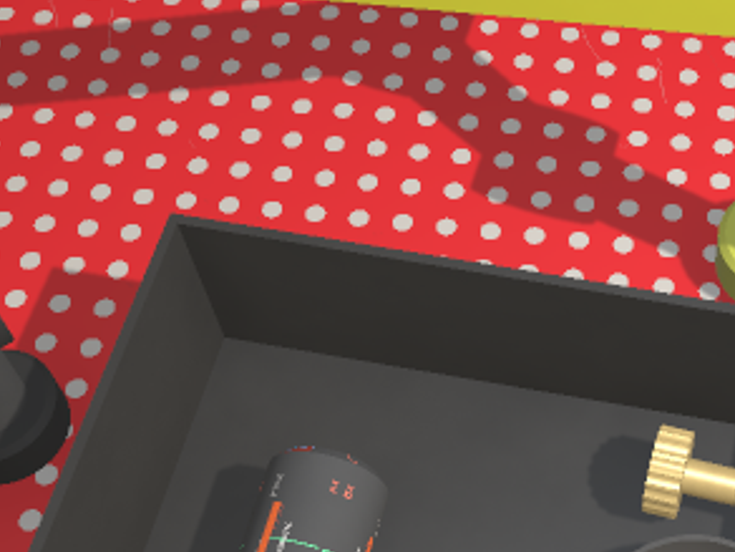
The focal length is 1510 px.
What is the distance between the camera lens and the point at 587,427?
846 mm

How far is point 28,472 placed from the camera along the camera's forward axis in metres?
0.87

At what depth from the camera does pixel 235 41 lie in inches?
40.99

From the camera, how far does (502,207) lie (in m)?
0.94

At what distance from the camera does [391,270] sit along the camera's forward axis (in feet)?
2.61

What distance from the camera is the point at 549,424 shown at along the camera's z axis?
85.0 centimetres

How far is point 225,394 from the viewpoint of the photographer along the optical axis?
890mm
